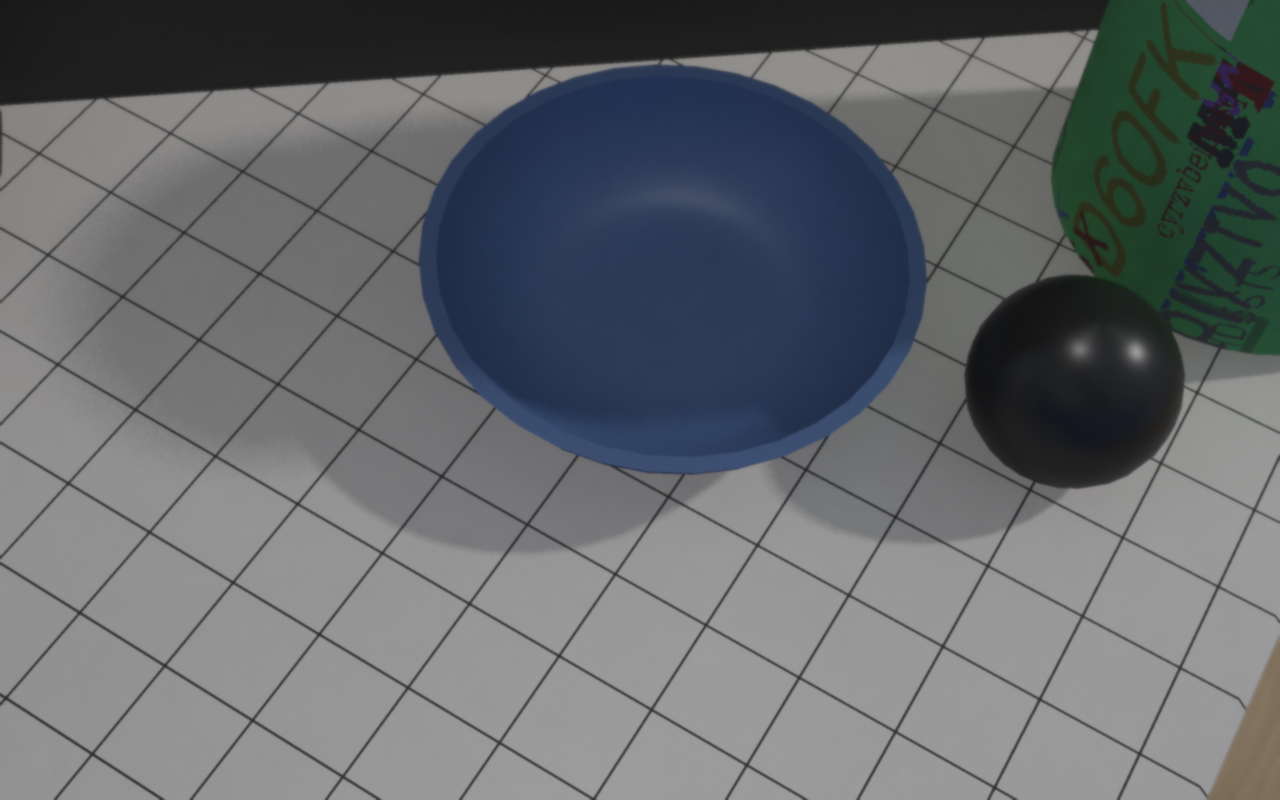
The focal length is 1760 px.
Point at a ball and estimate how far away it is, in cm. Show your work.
Location: (1074, 381)
Edge pixels: (984, 441), (1165, 320)
Size in pixels = √((1165 − 984)² + (441 − 320)²) = 218 px
Physical size ≈ 3.5 cm
Depth = focal length × physical size / size in pixels = 1760 × 3.5 / 218 = 28.3 cm
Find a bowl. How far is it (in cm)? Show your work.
Location: (672, 269)
Edge pixels: (419, 258), (926, 280)
Size in pixels = √((926 − 419)² + (280 − 258)²) = 507 px
Physical size ≈ 8.8 cm
Depth = focal length × physical size / size in pixels = 1760 × 8.8 / 507 = 30.5 cm
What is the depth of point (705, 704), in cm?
28.4
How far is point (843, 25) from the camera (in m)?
0.357
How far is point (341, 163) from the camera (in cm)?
34.1
